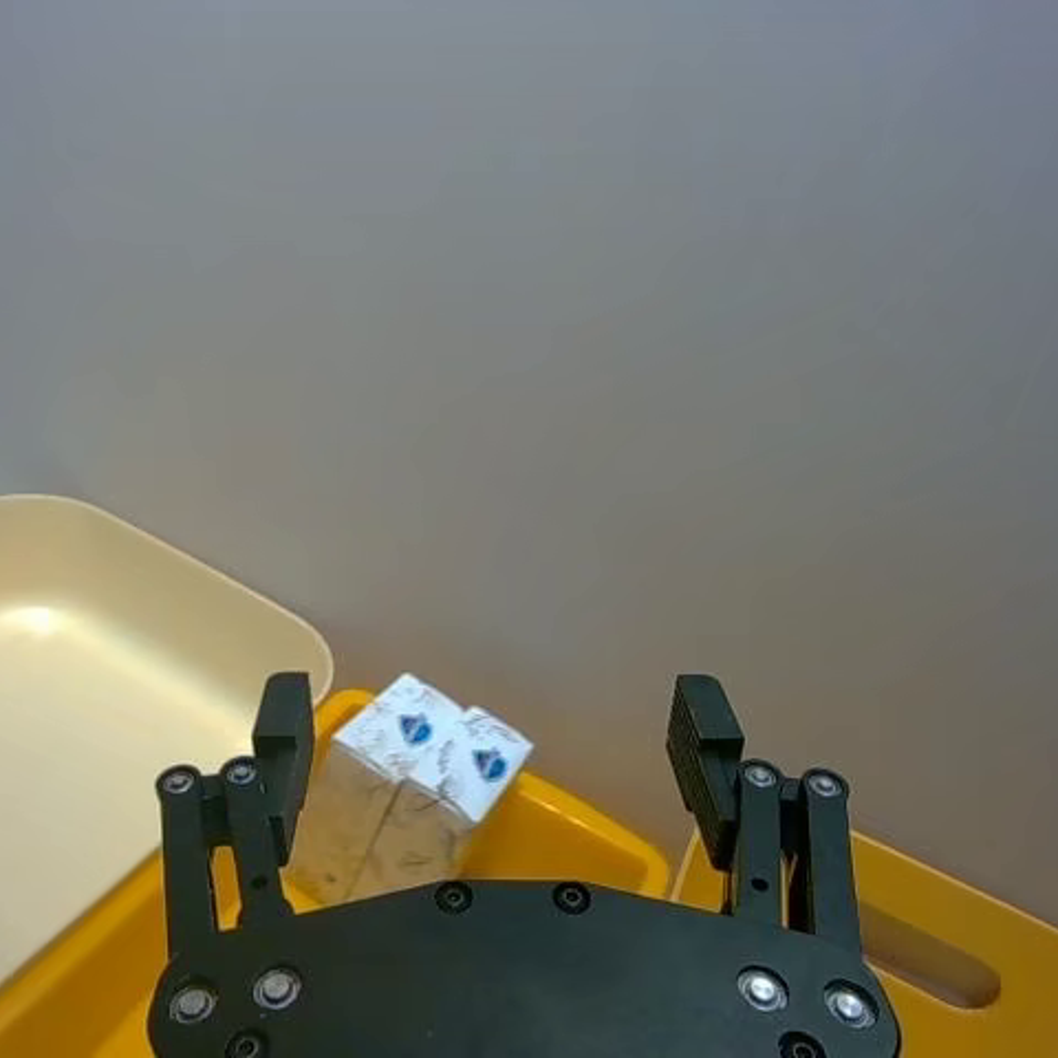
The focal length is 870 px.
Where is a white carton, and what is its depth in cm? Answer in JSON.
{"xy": [452, 787], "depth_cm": 35.6}
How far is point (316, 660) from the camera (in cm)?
46.1
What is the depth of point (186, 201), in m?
0.42
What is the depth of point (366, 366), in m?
0.41
